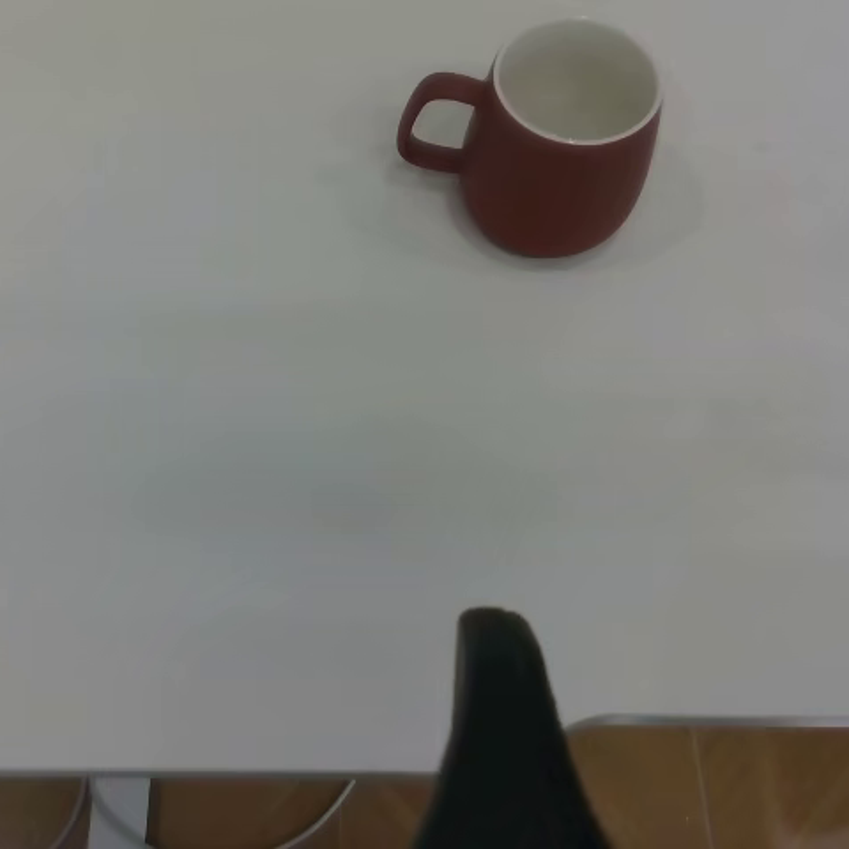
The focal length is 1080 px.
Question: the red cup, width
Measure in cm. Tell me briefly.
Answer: I'd put it at 11.2 centimetres.

